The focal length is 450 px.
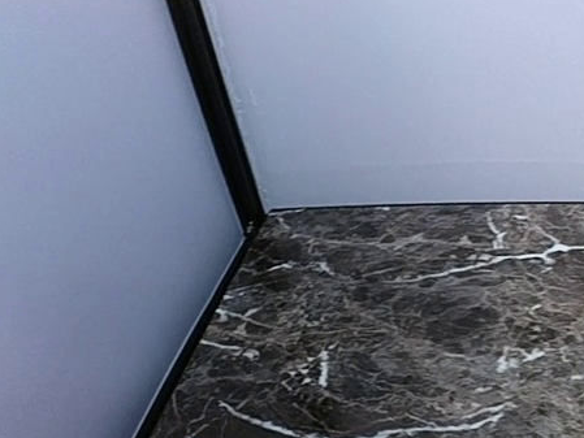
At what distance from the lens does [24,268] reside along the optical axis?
29.1 cm

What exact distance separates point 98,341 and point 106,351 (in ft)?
0.047

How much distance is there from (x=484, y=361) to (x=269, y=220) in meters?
0.338

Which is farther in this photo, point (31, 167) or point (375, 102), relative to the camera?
point (375, 102)

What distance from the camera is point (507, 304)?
1.200 ft

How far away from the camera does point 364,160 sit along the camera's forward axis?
554 mm

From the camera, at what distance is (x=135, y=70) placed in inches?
16.80

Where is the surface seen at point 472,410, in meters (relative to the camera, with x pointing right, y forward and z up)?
(0.134, 0.289, -0.139)

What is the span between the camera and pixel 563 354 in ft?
0.999

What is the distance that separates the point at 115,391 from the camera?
1.198 feet

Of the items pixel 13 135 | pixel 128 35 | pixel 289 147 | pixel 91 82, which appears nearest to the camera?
pixel 13 135

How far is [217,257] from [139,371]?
19.9cm

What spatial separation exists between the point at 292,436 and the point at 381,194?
0.346 m

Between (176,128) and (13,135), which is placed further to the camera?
(176,128)

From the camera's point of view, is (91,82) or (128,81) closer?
(91,82)

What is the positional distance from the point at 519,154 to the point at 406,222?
0.164 metres

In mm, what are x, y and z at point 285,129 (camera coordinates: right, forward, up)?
(-8, 563, 115)

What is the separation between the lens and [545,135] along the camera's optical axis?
46.0cm

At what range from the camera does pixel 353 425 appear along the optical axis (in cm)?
30.6

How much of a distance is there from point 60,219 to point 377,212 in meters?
0.361

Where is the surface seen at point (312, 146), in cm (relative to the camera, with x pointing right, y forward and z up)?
(2.6, 56.4, 9.3)

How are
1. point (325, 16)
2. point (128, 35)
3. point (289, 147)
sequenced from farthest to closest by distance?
point (289, 147) → point (325, 16) → point (128, 35)

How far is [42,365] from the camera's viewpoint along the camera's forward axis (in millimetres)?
296
